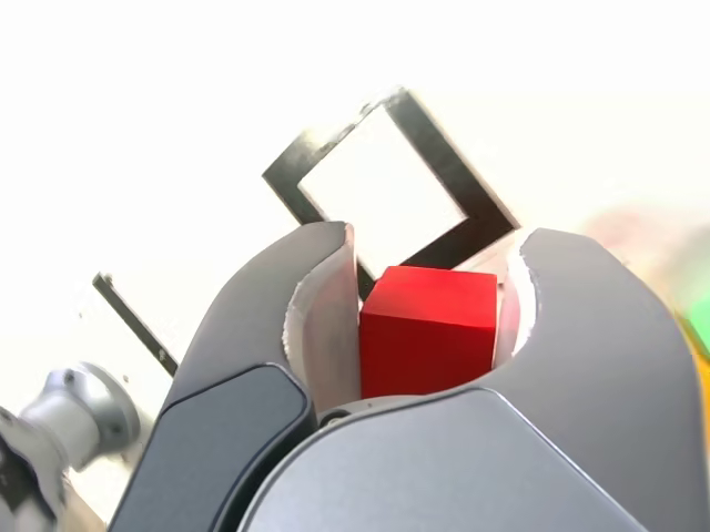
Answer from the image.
**Out of the surface at 651,67 and the surface at 387,63, which is closer in?**
the surface at 651,67

**The surface at 105,85 is how far from the surface at 387,63? Roughly is fine. Say it as you would aloud.**
eighteen centimetres

**What's the depth to the surface at 206,64? Roughly is fine. Say it as you would aloud.**
twenty-four centimetres

**Could you estimate how far the surface at 598,482 is from the camera? Roughly is fine. Say it as you would aloud.**
five centimetres

**Given the surface at 303,62 and the surface at 105,85, return the one farther from the camera.**
the surface at 105,85

**If you measured straight from the surface at 651,67 to the surface at 598,482 with a ruler, what would you get? Roughly is fine. Say it as you would aloud.**
eighteen centimetres

